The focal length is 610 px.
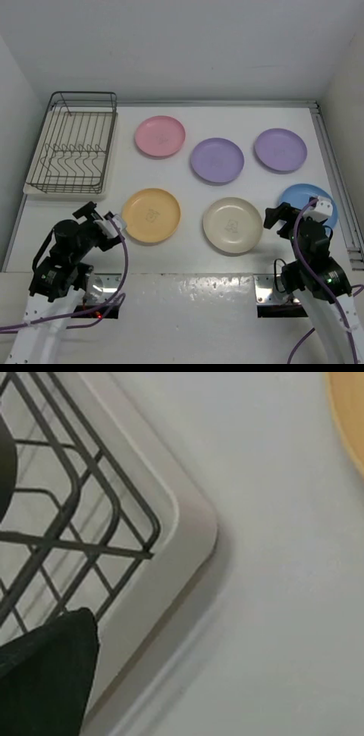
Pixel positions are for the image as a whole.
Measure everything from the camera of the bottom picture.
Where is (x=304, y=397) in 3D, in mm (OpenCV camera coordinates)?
(57, -74, 280)

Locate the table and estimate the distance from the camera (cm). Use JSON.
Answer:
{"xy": [307, 643], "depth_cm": 26.2}

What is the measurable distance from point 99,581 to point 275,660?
0.12m

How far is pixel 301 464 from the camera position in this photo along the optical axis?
0.907 ft

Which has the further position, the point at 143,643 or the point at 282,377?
the point at 143,643

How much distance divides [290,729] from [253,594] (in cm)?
6.4

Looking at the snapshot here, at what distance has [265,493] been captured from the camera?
0.29 m

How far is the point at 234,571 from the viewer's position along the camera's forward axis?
0.969ft

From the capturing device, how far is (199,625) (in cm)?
30.7

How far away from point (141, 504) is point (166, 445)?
0.151 ft

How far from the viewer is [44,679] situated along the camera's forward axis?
128 mm

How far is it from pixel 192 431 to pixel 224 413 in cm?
2.2

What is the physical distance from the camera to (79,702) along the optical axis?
0.15 meters

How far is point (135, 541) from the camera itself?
0.32 metres

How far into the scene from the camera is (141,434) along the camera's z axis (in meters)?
0.33

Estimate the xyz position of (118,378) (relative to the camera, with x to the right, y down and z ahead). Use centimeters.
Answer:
(-3.7, -10.5, 37.7)

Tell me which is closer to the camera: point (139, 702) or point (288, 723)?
point (288, 723)
